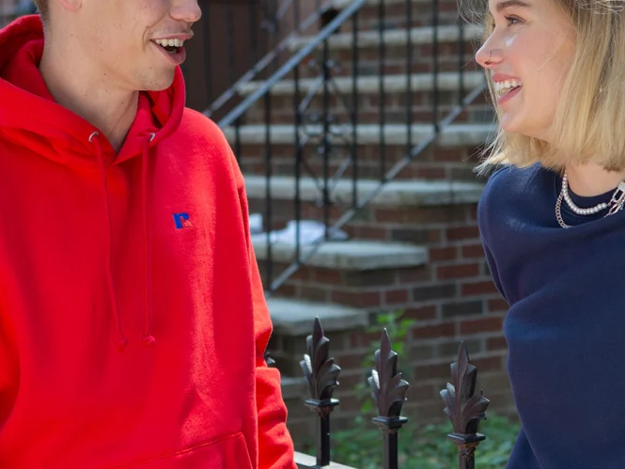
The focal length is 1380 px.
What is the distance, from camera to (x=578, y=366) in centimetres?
156

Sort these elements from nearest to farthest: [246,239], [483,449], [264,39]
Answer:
[246,239]
[483,449]
[264,39]

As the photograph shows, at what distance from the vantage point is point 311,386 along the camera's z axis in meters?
2.29

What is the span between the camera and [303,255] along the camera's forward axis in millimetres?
5886

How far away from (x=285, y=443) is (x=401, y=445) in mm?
3378

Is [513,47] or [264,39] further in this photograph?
[264,39]

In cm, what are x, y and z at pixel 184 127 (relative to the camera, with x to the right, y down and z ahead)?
(-18, -15, 200)

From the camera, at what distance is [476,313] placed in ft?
19.4

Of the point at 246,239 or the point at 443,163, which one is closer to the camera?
the point at 246,239

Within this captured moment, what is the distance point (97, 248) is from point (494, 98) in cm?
55

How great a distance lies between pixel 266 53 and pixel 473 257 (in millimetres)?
3987

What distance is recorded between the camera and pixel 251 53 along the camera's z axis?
27.5ft

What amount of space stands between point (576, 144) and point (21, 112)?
0.71 m

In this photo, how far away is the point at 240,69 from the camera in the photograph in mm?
9555

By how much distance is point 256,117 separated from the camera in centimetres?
787

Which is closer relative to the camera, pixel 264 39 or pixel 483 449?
pixel 483 449

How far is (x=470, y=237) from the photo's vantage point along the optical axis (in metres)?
5.87

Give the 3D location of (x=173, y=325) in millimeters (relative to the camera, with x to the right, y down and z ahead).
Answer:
(-185, 122, 1857)

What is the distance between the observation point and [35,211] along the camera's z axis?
1.80 meters

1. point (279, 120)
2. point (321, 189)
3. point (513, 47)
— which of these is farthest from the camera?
point (279, 120)

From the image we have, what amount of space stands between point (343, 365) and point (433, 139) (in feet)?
3.81

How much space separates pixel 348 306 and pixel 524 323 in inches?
160

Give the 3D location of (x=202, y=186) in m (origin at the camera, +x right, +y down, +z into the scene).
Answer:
(-0.15, -0.07, 1.96)
